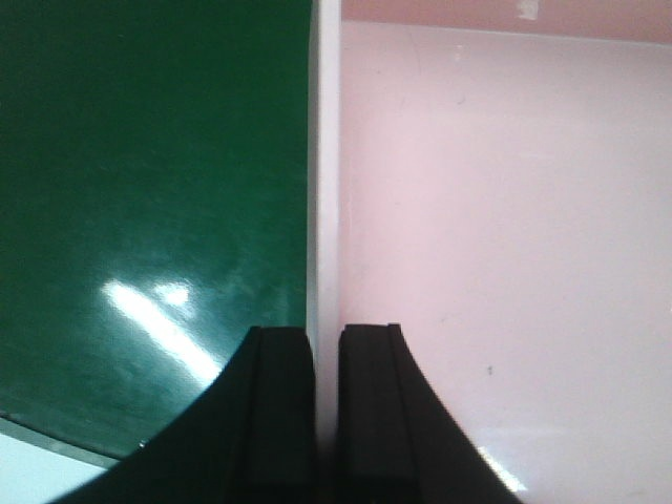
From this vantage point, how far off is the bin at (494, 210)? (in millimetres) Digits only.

202

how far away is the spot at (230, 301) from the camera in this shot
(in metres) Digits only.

0.323

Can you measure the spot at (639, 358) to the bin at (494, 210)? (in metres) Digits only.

0.079

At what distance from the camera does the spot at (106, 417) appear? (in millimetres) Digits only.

292

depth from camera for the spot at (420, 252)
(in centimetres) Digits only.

20.0

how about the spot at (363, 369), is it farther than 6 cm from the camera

yes

